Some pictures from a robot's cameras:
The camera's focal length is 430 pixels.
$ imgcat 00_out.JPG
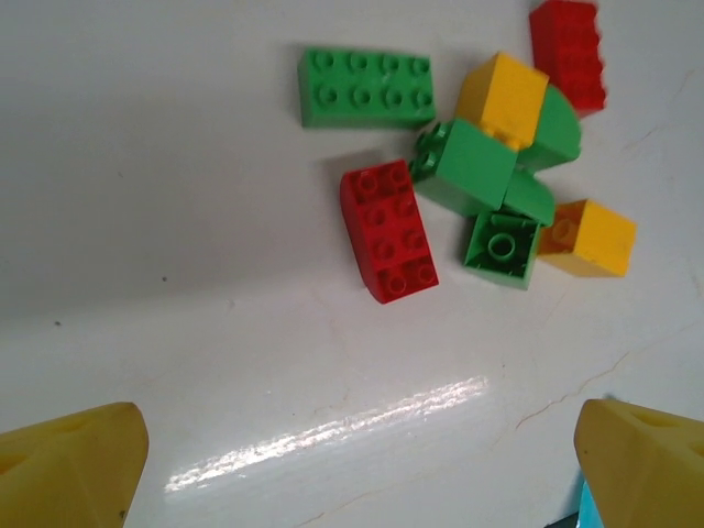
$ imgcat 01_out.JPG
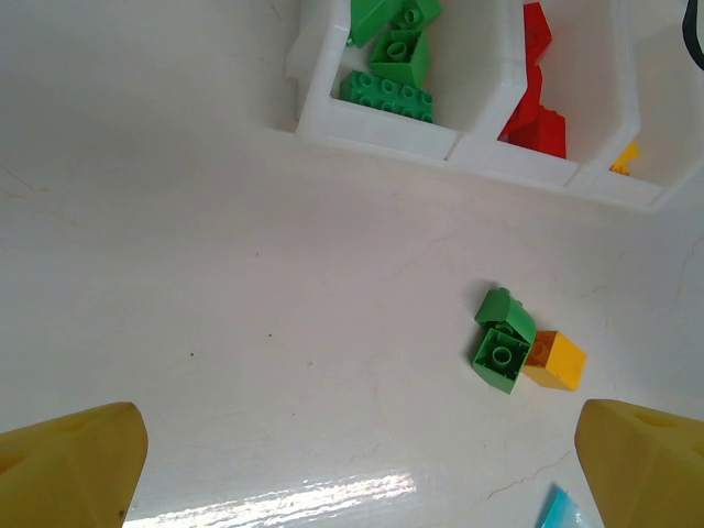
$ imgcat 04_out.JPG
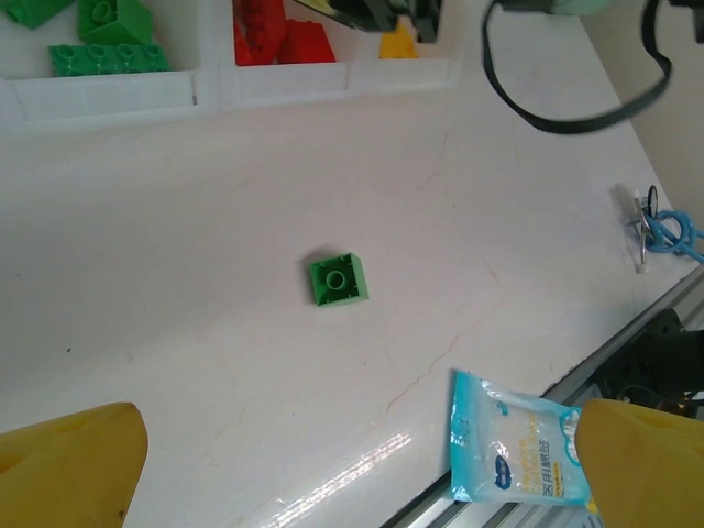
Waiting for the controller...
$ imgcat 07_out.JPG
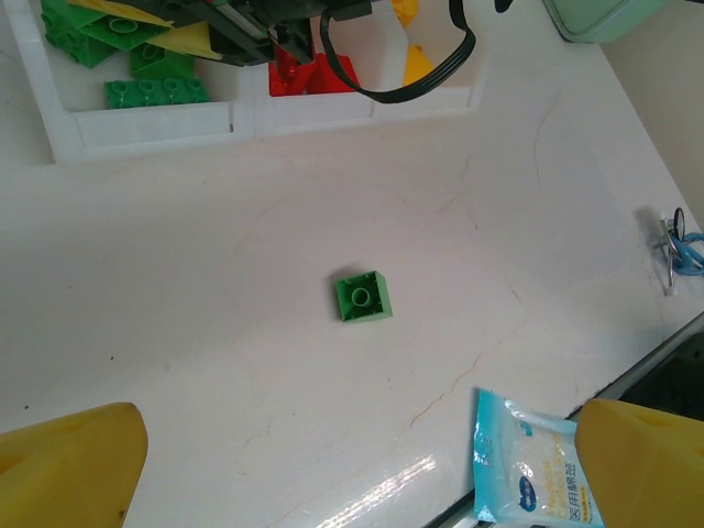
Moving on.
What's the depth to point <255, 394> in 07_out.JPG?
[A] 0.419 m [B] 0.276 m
B
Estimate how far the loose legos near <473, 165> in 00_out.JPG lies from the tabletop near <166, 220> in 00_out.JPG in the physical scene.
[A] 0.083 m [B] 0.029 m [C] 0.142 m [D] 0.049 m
C
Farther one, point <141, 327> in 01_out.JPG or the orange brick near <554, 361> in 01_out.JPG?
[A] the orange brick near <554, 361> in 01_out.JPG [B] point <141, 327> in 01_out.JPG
A
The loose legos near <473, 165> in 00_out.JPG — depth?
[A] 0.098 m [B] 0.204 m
B
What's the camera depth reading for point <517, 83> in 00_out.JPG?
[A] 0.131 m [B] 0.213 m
B
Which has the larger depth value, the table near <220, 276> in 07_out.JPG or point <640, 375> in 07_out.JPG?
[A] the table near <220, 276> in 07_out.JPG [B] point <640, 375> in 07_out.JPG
B
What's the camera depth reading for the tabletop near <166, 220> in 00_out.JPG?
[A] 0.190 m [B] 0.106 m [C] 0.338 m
A
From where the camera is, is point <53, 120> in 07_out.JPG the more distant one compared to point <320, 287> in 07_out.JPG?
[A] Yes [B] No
B
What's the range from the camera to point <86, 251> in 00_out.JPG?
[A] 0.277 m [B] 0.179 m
B
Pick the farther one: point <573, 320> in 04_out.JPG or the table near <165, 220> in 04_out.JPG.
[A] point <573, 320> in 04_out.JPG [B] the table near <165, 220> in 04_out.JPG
A
